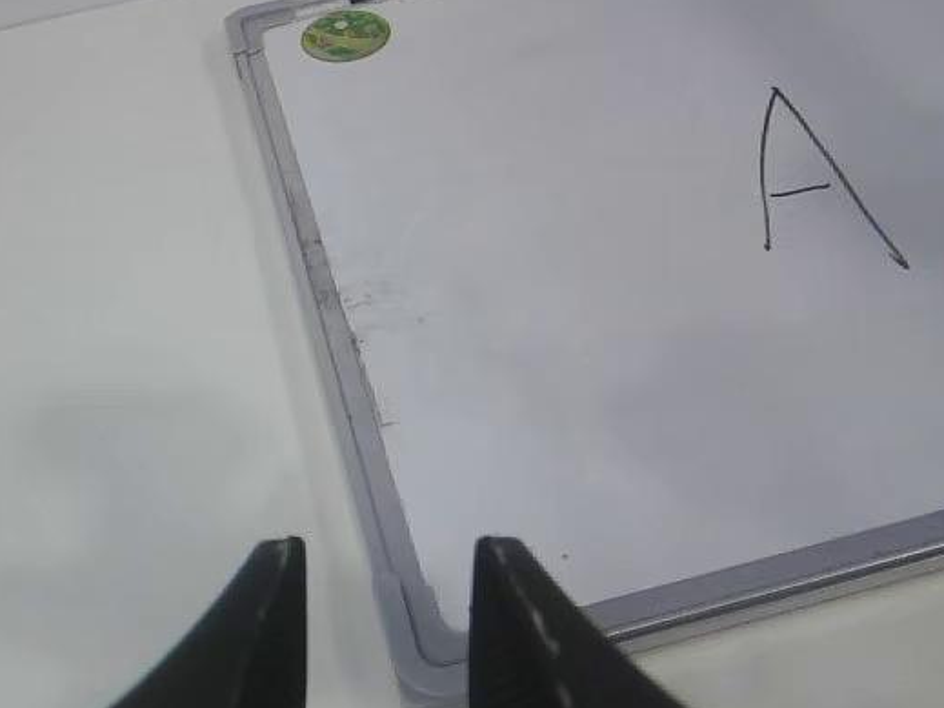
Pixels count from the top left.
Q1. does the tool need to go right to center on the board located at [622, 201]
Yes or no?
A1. Yes.

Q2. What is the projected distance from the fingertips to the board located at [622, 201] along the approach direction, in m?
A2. 0.340 m ahead.

